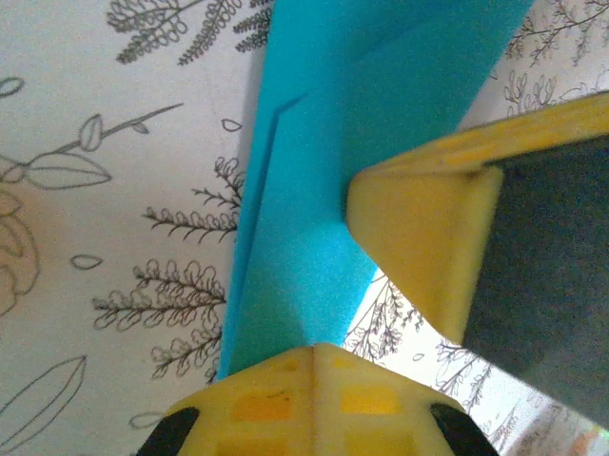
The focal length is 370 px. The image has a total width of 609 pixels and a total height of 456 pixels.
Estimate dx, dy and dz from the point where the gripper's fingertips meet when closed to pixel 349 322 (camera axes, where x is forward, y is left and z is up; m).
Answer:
(0.010, -0.010, 0.008)

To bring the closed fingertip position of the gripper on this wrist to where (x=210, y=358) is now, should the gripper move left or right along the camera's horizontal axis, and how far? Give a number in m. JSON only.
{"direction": "left", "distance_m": 0.024}

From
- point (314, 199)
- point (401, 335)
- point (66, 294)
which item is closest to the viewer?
point (66, 294)

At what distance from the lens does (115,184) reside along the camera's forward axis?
67mm

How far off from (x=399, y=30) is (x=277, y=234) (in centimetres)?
6.0

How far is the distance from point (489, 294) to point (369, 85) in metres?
0.056

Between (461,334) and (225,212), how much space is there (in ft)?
0.175

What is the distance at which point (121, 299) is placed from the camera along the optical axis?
2.79 inches

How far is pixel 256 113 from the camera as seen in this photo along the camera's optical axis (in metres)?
0.078

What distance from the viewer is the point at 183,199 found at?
0.074 meters

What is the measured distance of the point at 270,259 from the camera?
3.32 inches

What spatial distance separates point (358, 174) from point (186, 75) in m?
0.044

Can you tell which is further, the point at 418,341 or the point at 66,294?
the point at 418,341

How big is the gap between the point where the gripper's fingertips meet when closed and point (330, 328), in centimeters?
1.0

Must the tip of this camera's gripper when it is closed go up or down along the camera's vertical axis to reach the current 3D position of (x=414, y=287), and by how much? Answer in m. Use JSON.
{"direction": "up", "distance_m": 0.022}

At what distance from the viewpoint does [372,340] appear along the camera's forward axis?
0.113m

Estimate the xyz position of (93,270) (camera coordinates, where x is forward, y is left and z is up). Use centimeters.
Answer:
(6.7, 3.9, -0.8)

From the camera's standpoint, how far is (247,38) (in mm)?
75

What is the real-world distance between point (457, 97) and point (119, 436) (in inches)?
4.83

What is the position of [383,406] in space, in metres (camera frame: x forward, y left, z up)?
(0.071, -0.015, -0.034)

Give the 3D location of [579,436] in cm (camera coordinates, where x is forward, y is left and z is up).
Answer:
(24.3, -18.0, -13.8)

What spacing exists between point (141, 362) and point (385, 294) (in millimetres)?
69

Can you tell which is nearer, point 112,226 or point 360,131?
point 112,226

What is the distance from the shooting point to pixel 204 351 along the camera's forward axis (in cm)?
8.2

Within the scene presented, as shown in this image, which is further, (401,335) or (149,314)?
(401,335)

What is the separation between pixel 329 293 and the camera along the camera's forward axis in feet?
0.315

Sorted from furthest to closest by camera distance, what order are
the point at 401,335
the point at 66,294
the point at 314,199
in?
the point at 401,335
the point at 314,199
the point at 66,294
